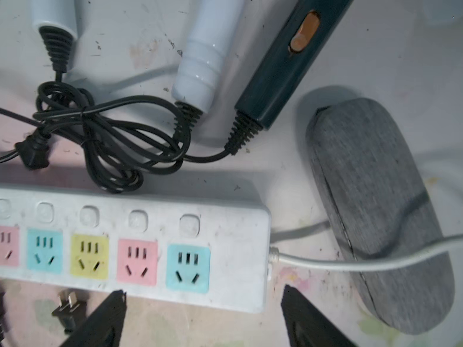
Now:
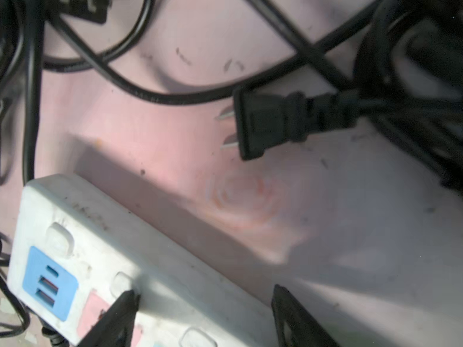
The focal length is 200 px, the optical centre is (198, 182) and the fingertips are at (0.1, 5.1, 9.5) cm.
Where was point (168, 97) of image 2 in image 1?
[1, 159]
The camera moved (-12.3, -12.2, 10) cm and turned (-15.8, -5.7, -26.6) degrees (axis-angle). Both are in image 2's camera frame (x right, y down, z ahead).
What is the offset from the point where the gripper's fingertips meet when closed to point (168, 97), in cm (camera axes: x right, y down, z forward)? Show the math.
Match in image 1: (1, 159)
Lens distortion: small
Without the rotation = (1, 159) rotated by (15.8, 5.7, 26.6) degrees = (58, 18)
Parallax in x = 58 - 168 = -110 px
Pixels from centre = 58 - 198 = -140 px
Depth = (focal length * move right - pixels from centre * move ahead) / parallax = (200 * (-12.3) - (-140) * 10) / (-110) = (-2460 - (-1400)) / (-110) = -1060 / (-110) = 9.6 cm
Right of the camera: about -1.5 cm
Down from the camera: about -3.9 cm
Offset = (right, down, depth) - fingertips = (-1.5, -3.9, 9.6) - (0.1, 5.1, 9.5) = (-1.6, -9.0, 0.1) cm
Between the fingers? no
